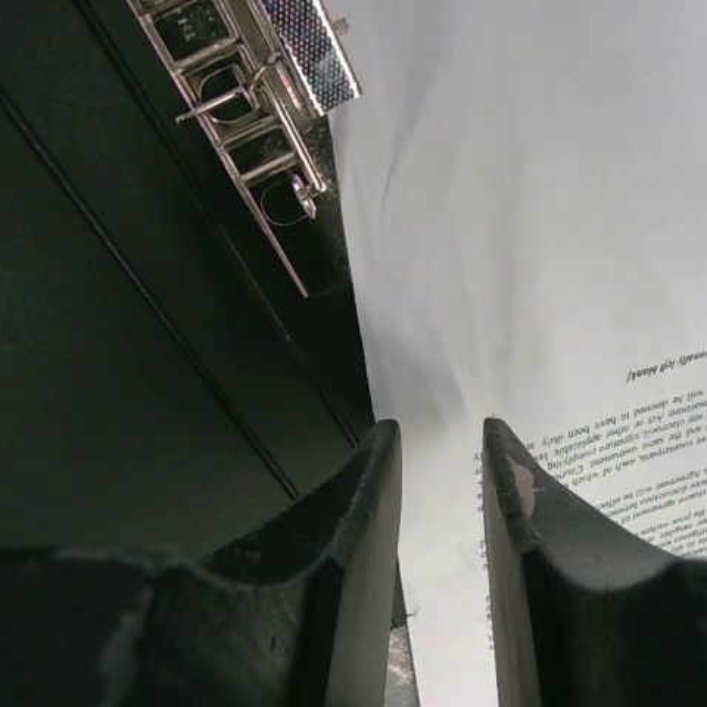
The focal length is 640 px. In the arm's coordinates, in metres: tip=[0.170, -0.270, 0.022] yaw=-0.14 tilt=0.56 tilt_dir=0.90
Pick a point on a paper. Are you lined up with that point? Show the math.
Paper: pixel (682, 195)
Where the gripper would land: (424, 411)
Error right in the picture ≈ 0.067 m
Error up in the picture ≈ 0.050 m
Picture right, in the arm's axes = (cos(yaw), sin(yaw)) = (cos(-0.14), sin(-0.14)) = (0.990, -0.140)
Picture up, in the arm's axes = (-sin(yaw), cos(yaw)) = (0.140, 0.990)
Move = error right * picture right + error up * picture up = 0.067 * (0.990, -0.140) + 0.050 * (0.140, 0.990) = (0.073, 0.040) m
Target = tip + move = (0.170, -0.270) + (0.073, 0.040) = (0.243, -0.230) m
Distance to move = sqrt(0.073^2 + 0.040^2) = 0.083 m
Lined up (within 0.02 m)? 0.083 >= 0.02, so no
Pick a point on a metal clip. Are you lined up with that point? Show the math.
Metal clip: pixel (252, 58)
Where the gripper would land: (424, 411)
Error right in the picture ≈ -0.032 m
Error up in the picture ≈ 0.080 m
Picture right, in the arm's axes = (cos(yaw), sin(yaw)) = (cos(-0.14), sin(-0.14)) = (0.990, -0.140)
Picture up, in the arm's axes = (-sin(yaw), cos(yaw)) = (0.140, 0.990)
Move = error right * picture right + error up * picture up = -0.032 * (0.990, -0.140) + 0.080 * (0.140, 0.990) = (-0.020, 0.084) m
Target = tip + move = (0.170, -0.270) + (-0.020, 0.084) = (0.150, -0.186) m
Distance to move = sqrt((-0.020)^2 + 0.084^2) = 0.086 m
Lined up (within 0.02 m)? 0.086 >= 0.02, so no
